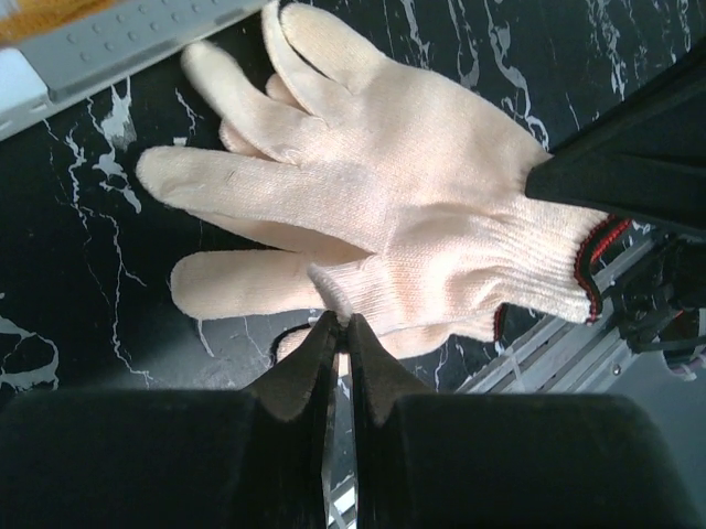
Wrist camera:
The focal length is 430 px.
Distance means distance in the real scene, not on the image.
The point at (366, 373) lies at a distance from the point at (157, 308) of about thirteen centimetres.
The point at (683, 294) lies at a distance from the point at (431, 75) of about thirty-five centimetres.
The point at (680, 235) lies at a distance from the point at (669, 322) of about eight centimetres.
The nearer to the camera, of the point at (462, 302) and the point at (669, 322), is the point at (462, 302).
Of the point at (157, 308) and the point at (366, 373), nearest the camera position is the point at (366, 373).
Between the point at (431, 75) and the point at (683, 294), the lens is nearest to the point at (431, 75).
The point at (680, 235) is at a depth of forty-one centimetres.
